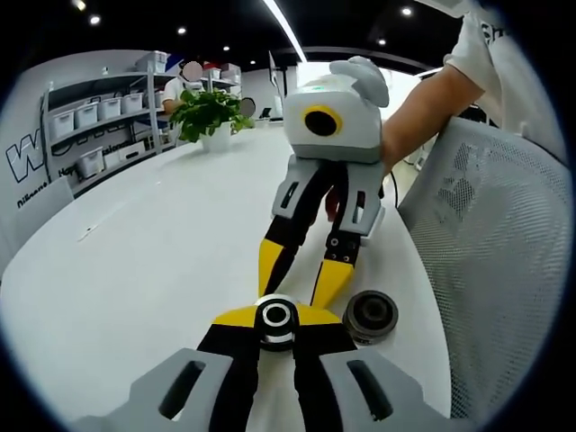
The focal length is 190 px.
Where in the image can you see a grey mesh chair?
(490, 270)

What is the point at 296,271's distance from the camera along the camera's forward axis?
0.18 metres

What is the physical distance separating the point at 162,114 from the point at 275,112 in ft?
5.56

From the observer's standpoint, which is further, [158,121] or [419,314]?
[158,121]

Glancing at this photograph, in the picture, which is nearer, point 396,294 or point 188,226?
point 396,294

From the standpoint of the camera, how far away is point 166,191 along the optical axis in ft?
1.30

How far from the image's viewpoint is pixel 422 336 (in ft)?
0.34

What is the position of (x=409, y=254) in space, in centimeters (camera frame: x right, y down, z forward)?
(14.6, 4.1, 18.9)

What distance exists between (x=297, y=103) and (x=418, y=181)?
257 millimetres

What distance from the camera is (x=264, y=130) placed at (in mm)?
1477

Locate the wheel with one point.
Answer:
(276, 318)

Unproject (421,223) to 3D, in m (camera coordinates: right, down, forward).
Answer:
(0.204, 0.006, 0.235)

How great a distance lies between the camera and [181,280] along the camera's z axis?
0.17 metres

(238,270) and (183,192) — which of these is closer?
(238,270)

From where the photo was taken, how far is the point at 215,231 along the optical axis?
24.5cm

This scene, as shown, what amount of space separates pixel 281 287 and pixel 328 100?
15.6cm

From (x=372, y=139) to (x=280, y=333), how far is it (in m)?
0.15

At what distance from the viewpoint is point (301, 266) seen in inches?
7.36

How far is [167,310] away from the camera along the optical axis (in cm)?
13.7
